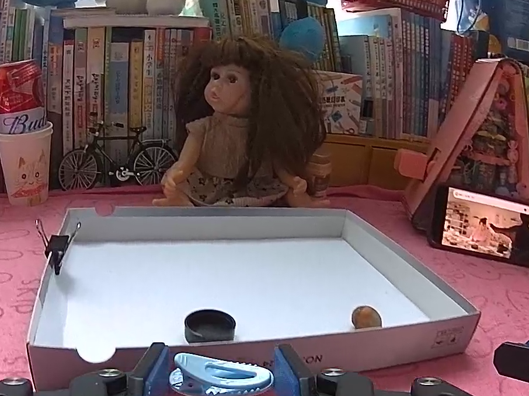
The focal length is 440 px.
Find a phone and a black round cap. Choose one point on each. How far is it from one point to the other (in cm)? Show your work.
Phone: pixel (487, 231), depth ≈ 47.3 cm
Black round cap: pixel (210, 326), depth ≈ 29.2 cm
Difference across the image ≈ 34.6 cm
Depth difference = 47.3 − 29.2 = 18.1 cm
Total distance = √(difference across the image² + depth difference²) = √(34.6² + 18.1²) = 39.0 cm
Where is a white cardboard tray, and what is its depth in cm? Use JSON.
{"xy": [344, 357], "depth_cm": 25.7}
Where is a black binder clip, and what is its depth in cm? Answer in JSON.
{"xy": [58, 249], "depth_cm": 32.2}
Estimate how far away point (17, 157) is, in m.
0.484
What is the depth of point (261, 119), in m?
0.511
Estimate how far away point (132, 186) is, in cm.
60.1
